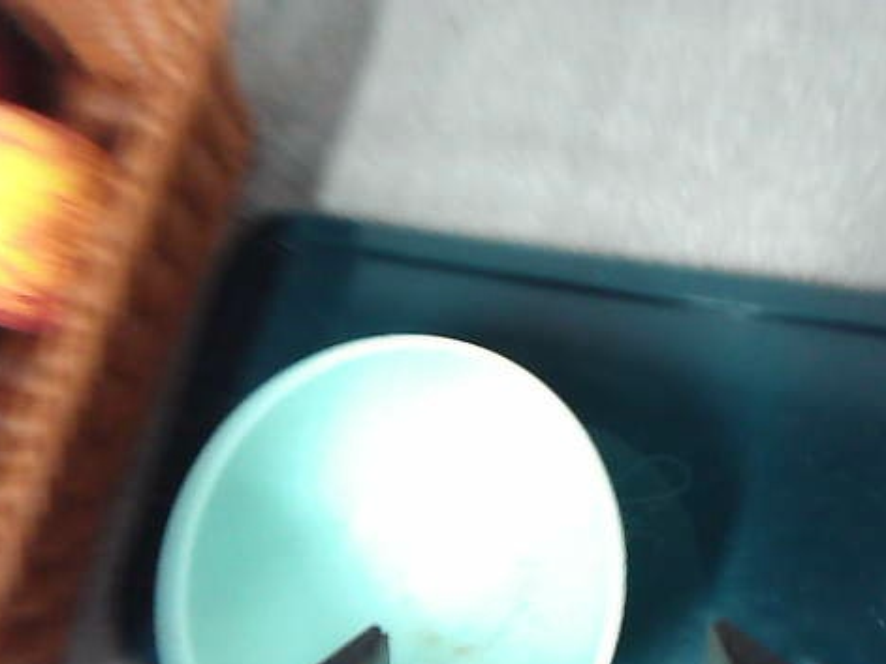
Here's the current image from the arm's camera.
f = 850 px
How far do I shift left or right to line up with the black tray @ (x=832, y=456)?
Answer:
7.9 cm right
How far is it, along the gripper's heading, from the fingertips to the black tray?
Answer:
Approximately 11.3 cm
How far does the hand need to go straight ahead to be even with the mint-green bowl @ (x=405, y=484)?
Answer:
Approximately 13.6 cm
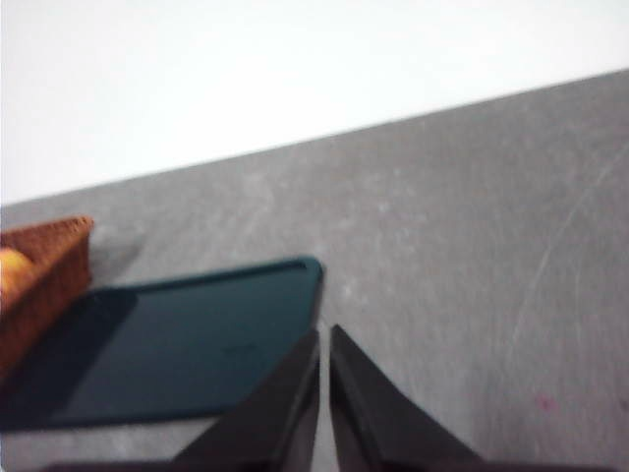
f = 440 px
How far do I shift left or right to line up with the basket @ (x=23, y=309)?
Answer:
26.9 cm left
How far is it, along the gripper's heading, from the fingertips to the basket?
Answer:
Approximately 24.4 cm
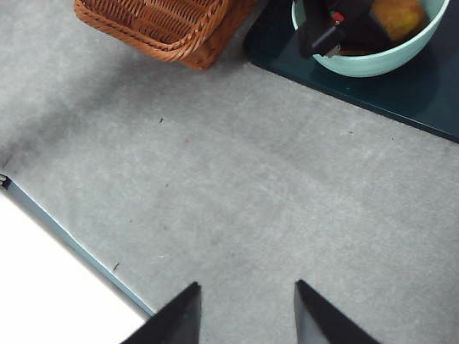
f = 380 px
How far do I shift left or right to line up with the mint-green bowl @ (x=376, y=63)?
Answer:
9.7 cm right
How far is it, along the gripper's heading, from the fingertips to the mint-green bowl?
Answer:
Approximately 20.1 cm
